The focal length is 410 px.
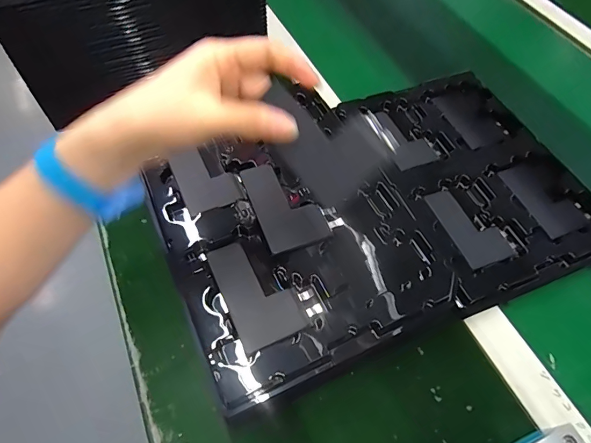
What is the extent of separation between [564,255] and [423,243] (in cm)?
16.3

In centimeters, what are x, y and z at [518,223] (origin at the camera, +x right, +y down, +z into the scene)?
(23.3, 0.3, 42.9)

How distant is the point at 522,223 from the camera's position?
0.430 m

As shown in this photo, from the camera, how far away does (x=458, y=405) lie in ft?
1.167

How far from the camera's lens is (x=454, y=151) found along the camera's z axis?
0.484 meters

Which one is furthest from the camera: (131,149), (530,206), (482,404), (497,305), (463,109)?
(463,109)

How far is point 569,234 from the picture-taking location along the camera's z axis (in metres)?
0.425

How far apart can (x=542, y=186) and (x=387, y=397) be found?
296 millimetres

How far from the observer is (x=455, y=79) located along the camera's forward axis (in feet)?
1.822

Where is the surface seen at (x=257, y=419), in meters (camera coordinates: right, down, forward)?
(-0.032, 0.168, 0.349)

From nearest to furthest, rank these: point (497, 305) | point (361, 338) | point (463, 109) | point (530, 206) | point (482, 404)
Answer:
1. point (361, 338)
2. point (482, 404)
3. point (497, 305)
4. point (530, 206)
5. point (463, 109)

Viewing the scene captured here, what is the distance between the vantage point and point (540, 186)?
461 mm

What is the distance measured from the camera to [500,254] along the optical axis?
41.7cm

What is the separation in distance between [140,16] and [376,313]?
43.5 centimetres

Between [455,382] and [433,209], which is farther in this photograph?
[433,209]

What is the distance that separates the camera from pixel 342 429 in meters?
0.342

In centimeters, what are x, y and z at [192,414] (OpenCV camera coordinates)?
(-8.8, 16.5, 35.1)

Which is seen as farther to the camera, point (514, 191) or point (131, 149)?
point (514, 191)

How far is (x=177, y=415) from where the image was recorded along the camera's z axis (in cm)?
35.1

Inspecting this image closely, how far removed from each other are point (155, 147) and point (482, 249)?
1.080ft

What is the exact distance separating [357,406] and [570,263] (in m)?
0.255

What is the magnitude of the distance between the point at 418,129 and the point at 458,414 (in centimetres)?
31.8

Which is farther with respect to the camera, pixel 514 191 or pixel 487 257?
pixel 514 191
